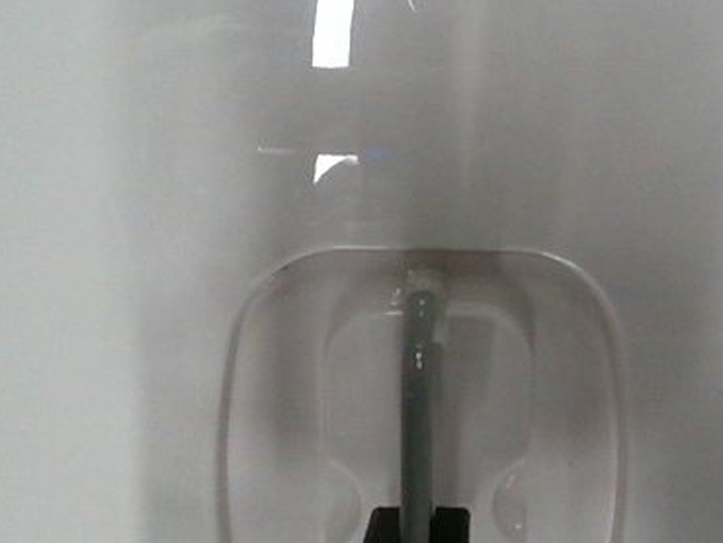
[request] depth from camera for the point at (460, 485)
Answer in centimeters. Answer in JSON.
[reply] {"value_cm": 18.3}
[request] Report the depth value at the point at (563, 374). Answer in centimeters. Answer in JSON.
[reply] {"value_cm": 17.9}
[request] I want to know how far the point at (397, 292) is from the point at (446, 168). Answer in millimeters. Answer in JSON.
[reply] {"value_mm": 31}
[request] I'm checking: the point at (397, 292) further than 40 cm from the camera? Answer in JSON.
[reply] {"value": false}
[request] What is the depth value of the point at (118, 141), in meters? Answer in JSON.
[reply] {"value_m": 0.179}
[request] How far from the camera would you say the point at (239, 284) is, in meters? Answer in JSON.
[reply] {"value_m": 0.183}
